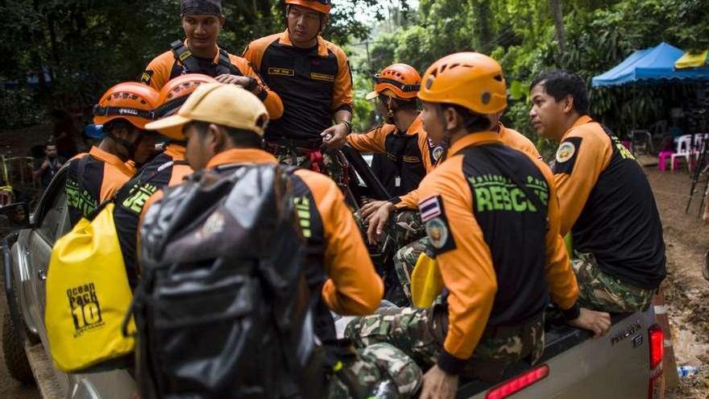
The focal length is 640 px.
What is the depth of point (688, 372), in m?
5.008
